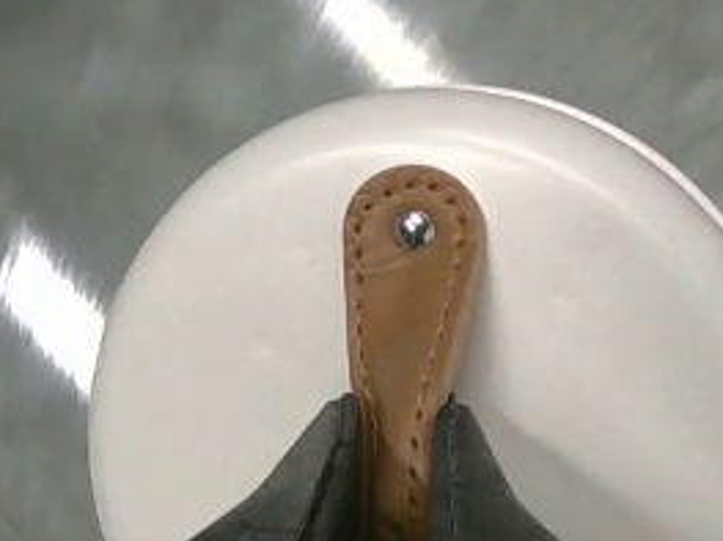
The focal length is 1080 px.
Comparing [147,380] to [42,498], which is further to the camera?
[42,498]

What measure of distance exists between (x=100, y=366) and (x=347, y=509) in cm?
5.8

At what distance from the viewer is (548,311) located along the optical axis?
0.149 m

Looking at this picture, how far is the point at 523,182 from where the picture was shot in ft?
0.490

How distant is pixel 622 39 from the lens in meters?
0.267

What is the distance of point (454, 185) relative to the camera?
0.150 m

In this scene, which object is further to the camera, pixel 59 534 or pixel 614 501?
pixel 59 534

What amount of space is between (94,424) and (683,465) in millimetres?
86

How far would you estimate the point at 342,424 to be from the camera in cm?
13.3

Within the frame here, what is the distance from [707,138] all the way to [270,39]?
0.111 metres

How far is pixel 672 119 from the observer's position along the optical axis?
0.265 m

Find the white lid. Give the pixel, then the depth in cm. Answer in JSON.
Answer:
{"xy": [636, 388], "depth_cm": 14.7}

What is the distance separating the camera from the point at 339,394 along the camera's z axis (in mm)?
155

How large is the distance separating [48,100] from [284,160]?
138 millimetres

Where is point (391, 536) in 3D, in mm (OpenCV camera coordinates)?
(4, 35, 141)

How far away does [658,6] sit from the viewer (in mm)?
267

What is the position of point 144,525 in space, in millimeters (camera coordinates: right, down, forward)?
(-32, 38, 161)

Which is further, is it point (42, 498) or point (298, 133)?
point (42, 498)
